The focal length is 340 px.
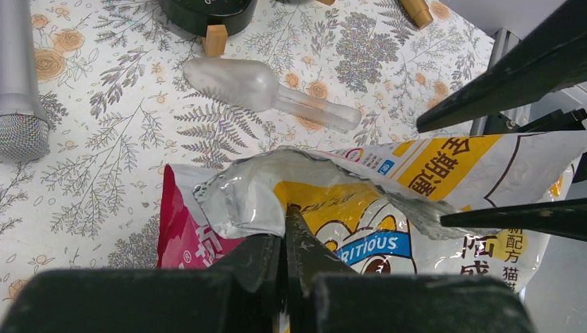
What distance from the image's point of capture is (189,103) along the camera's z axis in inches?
16.17

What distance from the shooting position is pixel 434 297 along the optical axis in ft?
0.106

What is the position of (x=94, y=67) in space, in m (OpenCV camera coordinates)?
(-0.229, -0.113, 0.389)

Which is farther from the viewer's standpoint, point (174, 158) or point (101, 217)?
point (174, 158)

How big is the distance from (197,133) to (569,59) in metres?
0.354

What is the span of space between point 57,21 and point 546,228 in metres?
0.494

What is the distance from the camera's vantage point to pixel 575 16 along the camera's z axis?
0.104 meters

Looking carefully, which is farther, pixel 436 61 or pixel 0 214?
pixel 436 61

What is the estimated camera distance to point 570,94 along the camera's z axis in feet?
2.054

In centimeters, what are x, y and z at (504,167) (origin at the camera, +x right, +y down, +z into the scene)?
(12.8, 0.1, 20.7)

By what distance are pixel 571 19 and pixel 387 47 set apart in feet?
1.549

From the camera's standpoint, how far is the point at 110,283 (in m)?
0.033

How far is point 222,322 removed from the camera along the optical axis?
3.3 centimetres

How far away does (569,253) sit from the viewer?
0.519 m

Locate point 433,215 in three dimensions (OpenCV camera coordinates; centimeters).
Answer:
(8.7, 3.1, 21.4)

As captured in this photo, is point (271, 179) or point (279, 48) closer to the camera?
point (271, 179)

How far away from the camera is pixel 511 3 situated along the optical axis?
24.66 inches

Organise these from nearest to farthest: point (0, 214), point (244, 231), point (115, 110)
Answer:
point (244, 231), point (0, 214), point (115, 110)

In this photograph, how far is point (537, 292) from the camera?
0.475 meters

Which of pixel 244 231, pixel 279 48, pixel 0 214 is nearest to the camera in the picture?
pixel 244 231

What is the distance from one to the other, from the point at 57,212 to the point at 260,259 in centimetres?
32.9

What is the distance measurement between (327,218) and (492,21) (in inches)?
26.99

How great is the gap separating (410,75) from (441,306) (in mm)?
564
